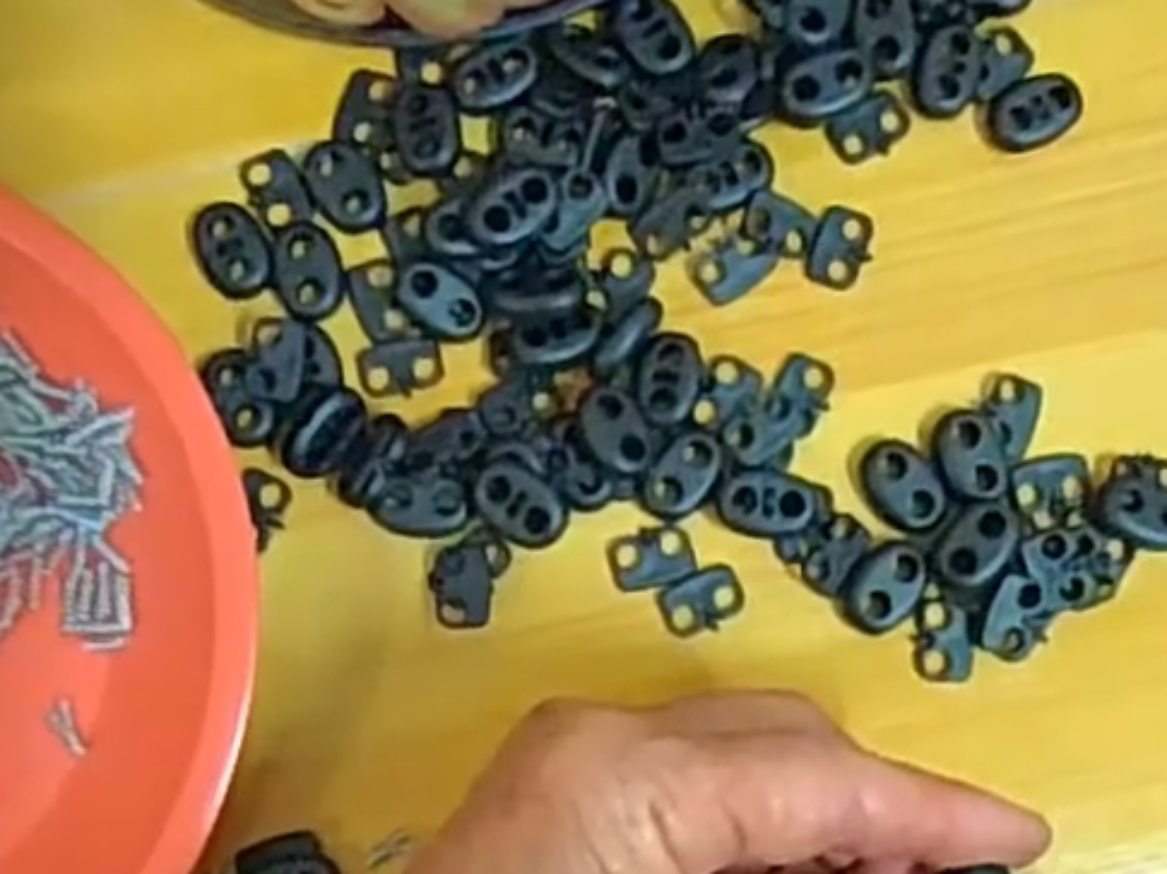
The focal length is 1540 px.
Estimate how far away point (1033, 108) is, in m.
0.345
